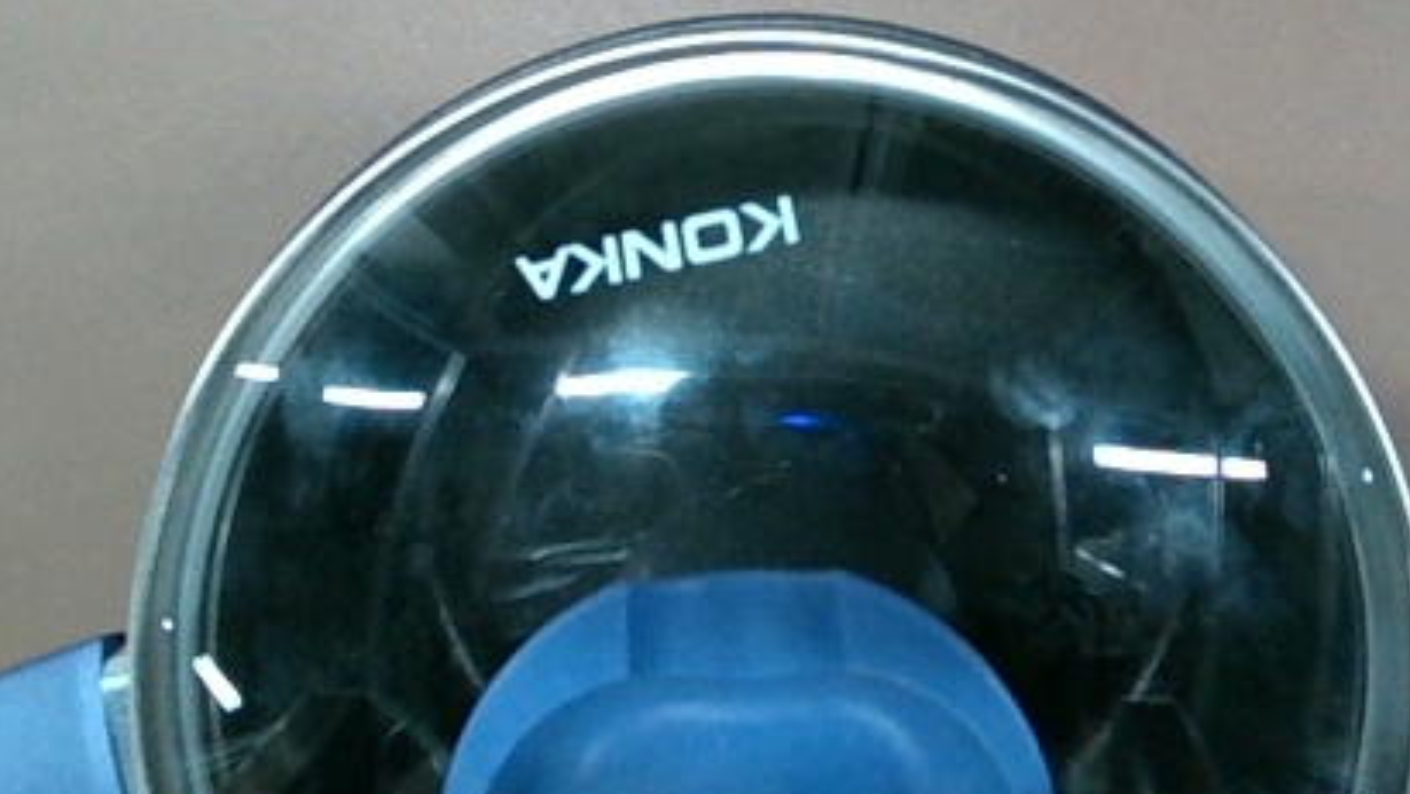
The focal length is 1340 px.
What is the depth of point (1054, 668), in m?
0.167
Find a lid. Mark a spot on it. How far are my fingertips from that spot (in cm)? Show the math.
Where the fingertips would meet: pixel (745, 731), depth ≈ 16.4 cm
Lid: pixel (823, 297), depth ≈ 16.3 cm
Forward = object depth − fingertip depth = 16.3 − 16.4 = -0.1 cm
Right of the fingertips ≈ 1.0 cm
Down from the fingertips ≈ -5.4 cm
Total distance = √(forward² + right² + down²) = √((-0.1)² + 1.0² + (-5.4)²) = 5.5 cm
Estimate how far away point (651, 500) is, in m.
0.160
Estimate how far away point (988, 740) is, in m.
0.128
